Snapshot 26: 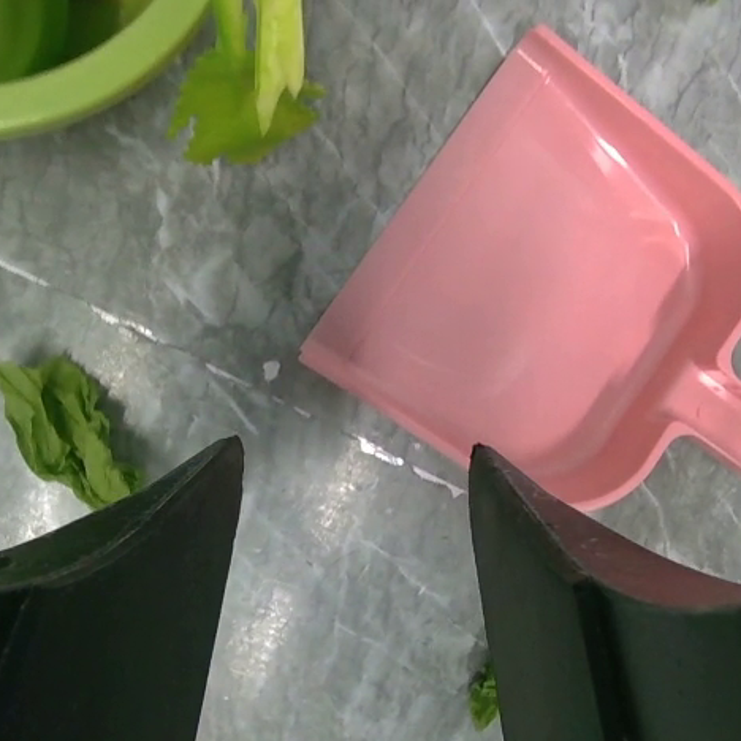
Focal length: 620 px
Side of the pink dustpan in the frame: right.
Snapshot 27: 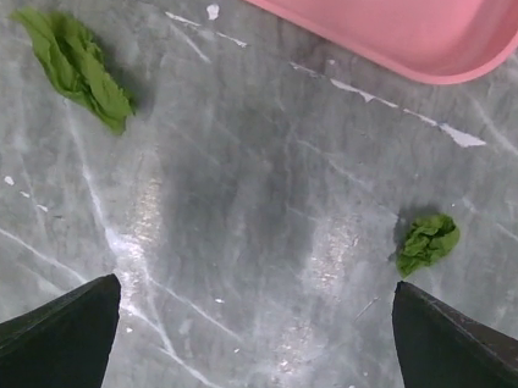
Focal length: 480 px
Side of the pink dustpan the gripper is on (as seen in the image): left
